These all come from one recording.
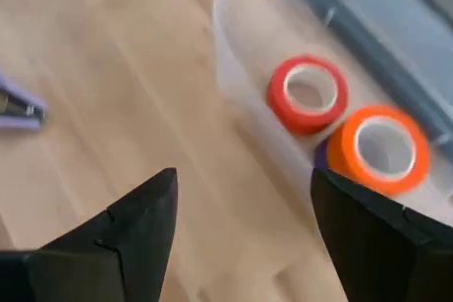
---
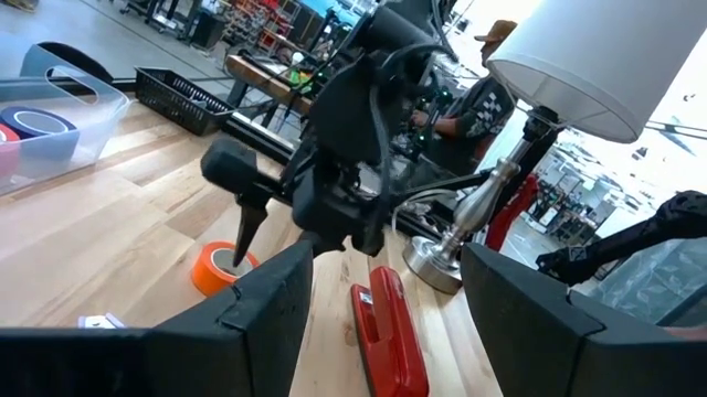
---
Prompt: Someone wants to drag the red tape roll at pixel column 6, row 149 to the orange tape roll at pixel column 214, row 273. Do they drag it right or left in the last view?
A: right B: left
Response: A: right

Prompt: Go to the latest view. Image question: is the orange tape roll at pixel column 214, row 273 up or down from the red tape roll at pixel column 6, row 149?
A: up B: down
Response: B: down

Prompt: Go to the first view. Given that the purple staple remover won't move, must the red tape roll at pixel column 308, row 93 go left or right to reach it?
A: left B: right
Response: A: left

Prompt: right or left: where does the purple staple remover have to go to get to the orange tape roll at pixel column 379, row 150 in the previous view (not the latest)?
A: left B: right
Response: B: right

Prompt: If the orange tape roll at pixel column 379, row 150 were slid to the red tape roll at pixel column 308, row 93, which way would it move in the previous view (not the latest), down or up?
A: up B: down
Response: A: up

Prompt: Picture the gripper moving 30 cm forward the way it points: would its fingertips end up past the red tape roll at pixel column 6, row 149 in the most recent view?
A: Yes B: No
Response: A: Yes

